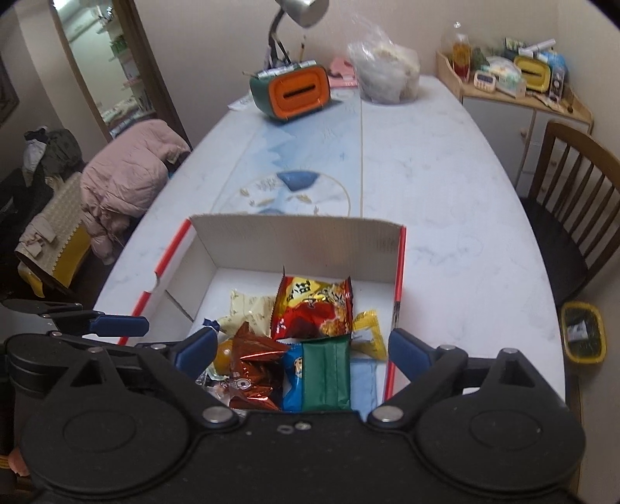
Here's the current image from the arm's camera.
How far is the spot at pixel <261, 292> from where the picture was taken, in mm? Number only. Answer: 402
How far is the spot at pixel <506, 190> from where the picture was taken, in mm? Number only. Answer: 442
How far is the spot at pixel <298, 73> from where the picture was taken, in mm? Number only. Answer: 649
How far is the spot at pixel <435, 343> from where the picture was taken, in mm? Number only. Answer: 311
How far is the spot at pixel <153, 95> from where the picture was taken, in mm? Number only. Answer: 2274
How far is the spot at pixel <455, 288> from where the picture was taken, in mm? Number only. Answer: 350
